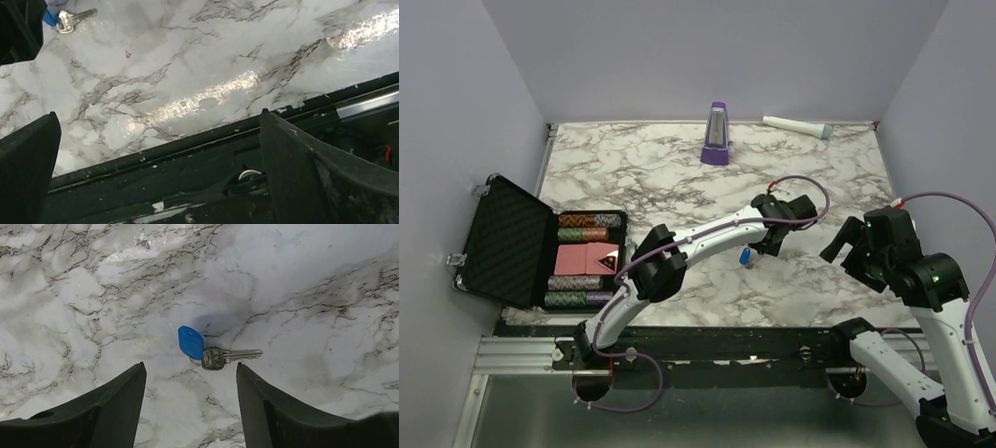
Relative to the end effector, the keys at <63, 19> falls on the left.
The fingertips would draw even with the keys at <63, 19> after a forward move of 222 mm.
